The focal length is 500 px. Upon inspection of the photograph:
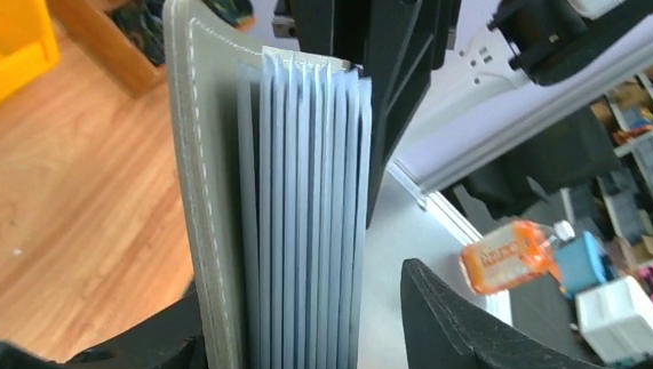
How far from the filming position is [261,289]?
0.088 meters

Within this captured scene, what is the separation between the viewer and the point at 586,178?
240.0cm

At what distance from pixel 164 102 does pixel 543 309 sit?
3.331m

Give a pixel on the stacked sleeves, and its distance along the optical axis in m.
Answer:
(307, 203), 0.087 m

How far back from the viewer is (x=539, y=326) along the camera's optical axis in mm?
3141

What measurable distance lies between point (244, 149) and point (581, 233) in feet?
15.255

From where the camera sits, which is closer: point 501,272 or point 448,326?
point 448,326

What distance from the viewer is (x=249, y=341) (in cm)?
9.1

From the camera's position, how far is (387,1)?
5.90 inches

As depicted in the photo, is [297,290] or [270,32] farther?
[270,32]

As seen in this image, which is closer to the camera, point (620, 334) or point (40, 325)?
point (40, 325)

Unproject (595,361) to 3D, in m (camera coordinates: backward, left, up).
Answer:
(-3.463, -1.941, -1.280)

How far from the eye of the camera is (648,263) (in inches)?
157.37

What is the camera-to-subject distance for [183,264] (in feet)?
1.663

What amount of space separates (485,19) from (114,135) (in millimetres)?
561

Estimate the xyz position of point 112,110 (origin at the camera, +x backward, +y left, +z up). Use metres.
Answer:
(-0.539, 0.231, 0.080)

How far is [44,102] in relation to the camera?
1.594ft

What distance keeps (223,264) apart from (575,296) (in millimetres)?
4186
